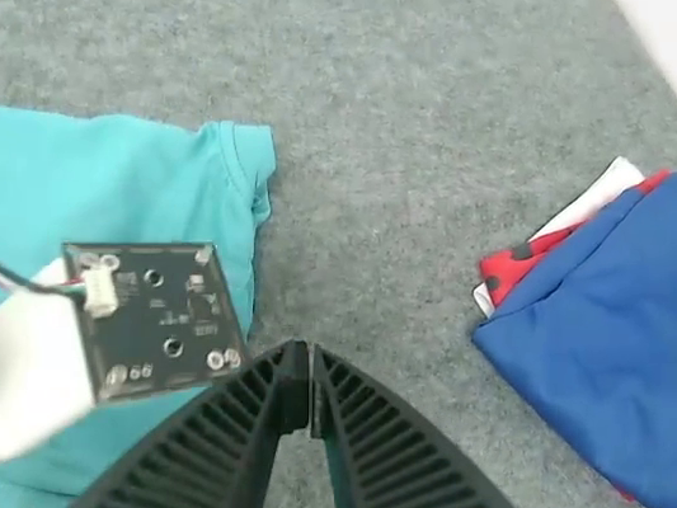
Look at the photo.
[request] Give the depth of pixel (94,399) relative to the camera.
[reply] 4.7 inches.
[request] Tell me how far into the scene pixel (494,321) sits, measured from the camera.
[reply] 11.7 inches.
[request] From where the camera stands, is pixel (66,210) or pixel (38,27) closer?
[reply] Pixel (66,210).
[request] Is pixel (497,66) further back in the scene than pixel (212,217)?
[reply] Yes.
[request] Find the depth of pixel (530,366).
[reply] 11.3 inches.
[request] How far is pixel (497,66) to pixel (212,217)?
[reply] 10.4 inches.
